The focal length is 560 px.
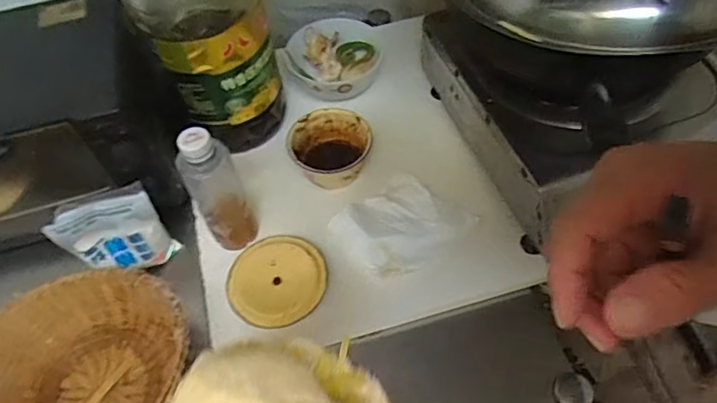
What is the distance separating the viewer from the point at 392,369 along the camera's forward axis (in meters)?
0.621

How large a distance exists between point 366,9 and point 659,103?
516 mm

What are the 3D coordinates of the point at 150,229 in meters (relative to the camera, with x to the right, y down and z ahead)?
(-0.246, 0.033, 0.660)

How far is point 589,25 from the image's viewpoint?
48.7 cm

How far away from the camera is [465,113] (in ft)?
2.403

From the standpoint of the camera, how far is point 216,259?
27.13 inches

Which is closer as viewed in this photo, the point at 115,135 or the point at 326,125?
the point at 115,135

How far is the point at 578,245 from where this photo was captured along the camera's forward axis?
0.716 ft

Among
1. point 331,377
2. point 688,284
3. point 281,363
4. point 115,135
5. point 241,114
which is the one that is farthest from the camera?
point 241,114

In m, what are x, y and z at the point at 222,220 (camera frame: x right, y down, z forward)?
(-0.158, 0.022, 0.644)

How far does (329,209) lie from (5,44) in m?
0.416

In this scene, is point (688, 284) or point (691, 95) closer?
point (688, 284)

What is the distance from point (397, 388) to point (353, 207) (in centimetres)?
22.0

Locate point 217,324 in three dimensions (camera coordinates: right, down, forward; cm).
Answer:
(-16.0, 13.9, 62.8)

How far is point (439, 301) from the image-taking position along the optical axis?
2.141 feet

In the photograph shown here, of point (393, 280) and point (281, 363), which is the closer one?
point (281, 363)

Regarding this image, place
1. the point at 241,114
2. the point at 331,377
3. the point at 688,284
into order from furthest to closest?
the point at 241,114 → the point at 331,377 → the point at 688,284

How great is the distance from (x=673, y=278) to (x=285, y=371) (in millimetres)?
168

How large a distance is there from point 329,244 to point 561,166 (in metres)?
0.285

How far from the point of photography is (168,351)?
624 millimetres

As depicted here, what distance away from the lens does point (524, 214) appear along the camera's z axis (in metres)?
0.641

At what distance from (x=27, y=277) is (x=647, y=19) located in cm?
76.8

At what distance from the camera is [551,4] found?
0.496 metres
